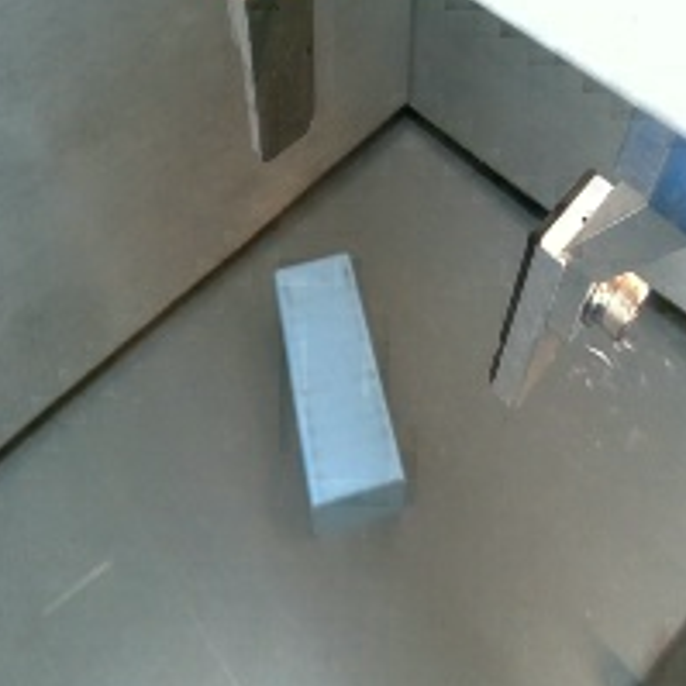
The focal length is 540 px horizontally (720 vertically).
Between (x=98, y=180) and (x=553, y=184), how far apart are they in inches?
9.86

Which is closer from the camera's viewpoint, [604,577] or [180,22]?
[604,577]

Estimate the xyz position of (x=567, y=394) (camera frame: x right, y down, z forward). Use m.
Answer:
(0.113, 0.020, 0.269)

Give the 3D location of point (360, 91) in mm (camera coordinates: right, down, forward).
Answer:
(11, -121, 347)

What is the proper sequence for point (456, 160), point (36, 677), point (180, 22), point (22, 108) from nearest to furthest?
point (36, 677)
point (22, 108)
point (180, 22)
point (456, 160)

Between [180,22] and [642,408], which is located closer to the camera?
[642,408]

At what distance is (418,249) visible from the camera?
0.32 m

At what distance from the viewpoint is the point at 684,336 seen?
0.28 m

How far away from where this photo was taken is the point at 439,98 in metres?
0.35

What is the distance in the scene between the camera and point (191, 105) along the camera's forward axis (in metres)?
0.29

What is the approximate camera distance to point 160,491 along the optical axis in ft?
0.83

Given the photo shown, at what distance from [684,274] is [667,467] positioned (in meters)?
0.08

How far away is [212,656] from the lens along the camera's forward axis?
0.717 feet

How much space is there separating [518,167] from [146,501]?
0.25m

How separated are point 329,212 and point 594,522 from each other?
0.20m

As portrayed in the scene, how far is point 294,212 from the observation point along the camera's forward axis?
33.5 cm

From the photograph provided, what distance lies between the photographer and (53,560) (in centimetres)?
23.9

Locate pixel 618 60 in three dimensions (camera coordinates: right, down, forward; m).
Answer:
(0.035, -0.027, 0.067)

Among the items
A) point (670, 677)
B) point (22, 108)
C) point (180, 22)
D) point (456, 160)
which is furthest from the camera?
point (456, 160)

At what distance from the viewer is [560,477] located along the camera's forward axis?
24.9 centimetres

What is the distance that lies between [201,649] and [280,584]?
3.7 centimetres

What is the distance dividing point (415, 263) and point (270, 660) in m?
0.18

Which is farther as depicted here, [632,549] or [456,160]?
[456,160]
